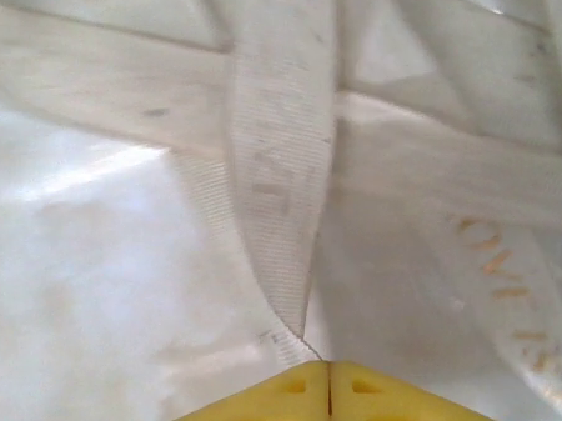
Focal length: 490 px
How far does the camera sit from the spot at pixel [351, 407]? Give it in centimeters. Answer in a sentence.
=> The distance between the lens and the spot at pixel [351, 407] is 7.2 cm.
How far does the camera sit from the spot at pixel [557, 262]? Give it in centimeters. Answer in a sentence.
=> From the lens, the spot at pixel [557, 262] is about 11.2 cm away.
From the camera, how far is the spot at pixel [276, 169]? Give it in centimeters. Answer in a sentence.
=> The depth of the spot at pixel [276, 169] is 11.2 cm.
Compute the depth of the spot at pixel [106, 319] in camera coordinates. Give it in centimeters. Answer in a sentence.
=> From the lens, the spot at pixel [106, 319] is about 14.1 cm away.
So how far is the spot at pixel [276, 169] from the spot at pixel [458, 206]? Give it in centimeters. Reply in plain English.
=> Straight-line distance, the spot at pixel [276, 169] to the spot at pixel [458, 206]: 4.3 cm.
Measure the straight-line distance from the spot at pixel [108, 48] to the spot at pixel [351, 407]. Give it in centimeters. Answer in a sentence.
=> The estimated distance from the spot at pixel [351, 407] to the spot at pixel [108, 48] is 9.3 cm.
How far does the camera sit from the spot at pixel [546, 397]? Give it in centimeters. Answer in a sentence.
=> The z-distance from the camera to the spot at pixel [546, 397] is 12.5 cm.
